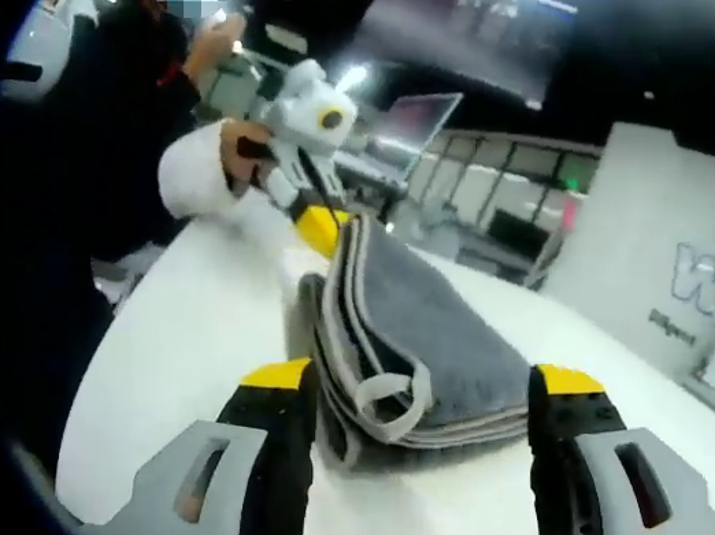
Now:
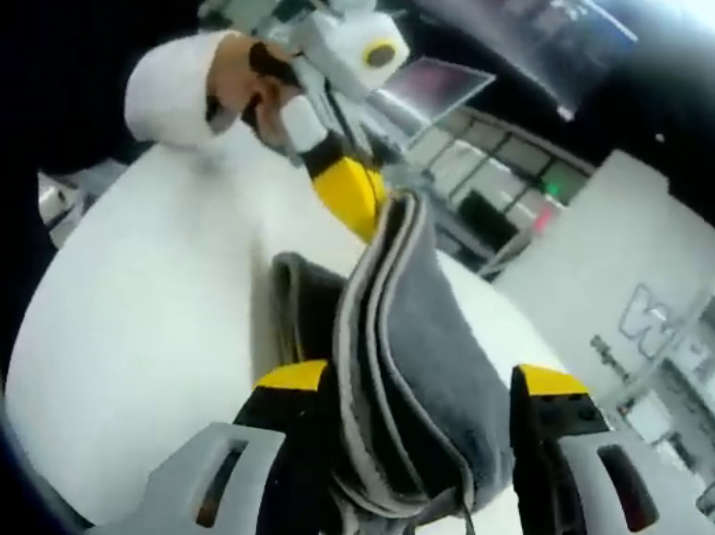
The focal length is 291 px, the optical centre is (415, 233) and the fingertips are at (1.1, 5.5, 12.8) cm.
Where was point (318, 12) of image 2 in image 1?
[280, 96]
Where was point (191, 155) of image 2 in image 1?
[219, 220]
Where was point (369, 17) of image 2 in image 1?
[313, 94]
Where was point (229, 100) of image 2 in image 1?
[239, 173]
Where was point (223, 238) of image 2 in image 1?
[254, 280]
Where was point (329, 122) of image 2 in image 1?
[299, 182]
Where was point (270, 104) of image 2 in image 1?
[264, 173]
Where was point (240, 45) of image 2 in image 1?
[235, 130]
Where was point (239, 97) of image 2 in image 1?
[245, 169]
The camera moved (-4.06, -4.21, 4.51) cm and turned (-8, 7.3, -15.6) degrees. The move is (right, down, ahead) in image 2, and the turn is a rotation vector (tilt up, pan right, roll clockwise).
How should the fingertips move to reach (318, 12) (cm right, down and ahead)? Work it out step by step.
Same point in image 1: (280, 96)
Lens distortion: too large to triangulate
Depth by eye: about 15.6 cm
Right of the camera: about -7.0 cm
Down from the camera: about -16.0 cm
Offset = (right, down, depth) - fingertips = (-7.0, -16.0, 15.6) - (1.1, 5.5, 12.8) = (-8.1, -21.5, 2.8) cm
Between the fingers? no
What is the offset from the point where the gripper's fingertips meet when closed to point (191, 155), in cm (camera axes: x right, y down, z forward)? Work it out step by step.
Same point in image 1: (219, 220)
Lens distortion: too large to triangulate
Depth by eye: about 20.0 cm
Right of the camera: about -20.5 cm
Down from the camera: about -7.2 cm
Offset = (right, down, depth) - fingertips = (-20.5, -7.2, 20.0) - (1.1, 5.5, 12.8) = (-21.6, -12.7, 7.2) cm
Between the fingers? no
